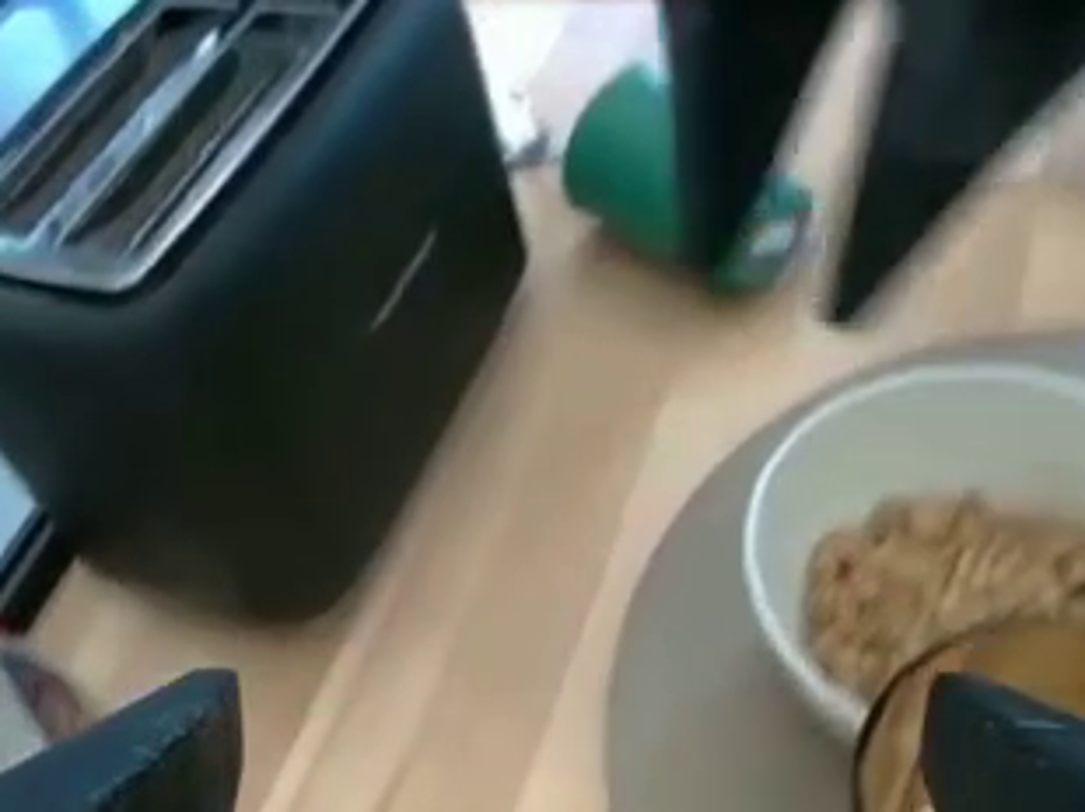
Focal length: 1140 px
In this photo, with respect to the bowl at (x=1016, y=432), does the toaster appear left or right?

Left.

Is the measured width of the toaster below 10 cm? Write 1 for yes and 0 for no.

0

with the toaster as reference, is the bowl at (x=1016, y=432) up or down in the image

Down.

